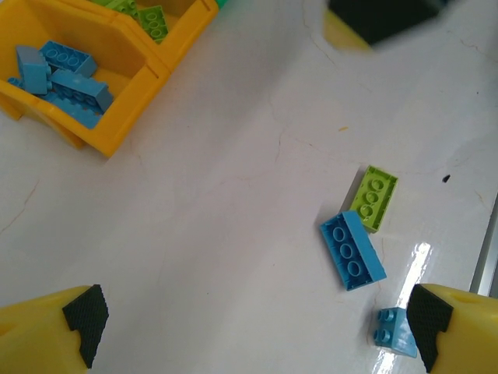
Which way the small square light blue brick @ (391, 333) moves to reach the orange-yellow plastic bin @ (117, 117), left or right in the image: left.
Vertical direction of the small square light blue brick @ (391, 333) from the orange-yellow plastic bin @ (117, 117) in the frame: down
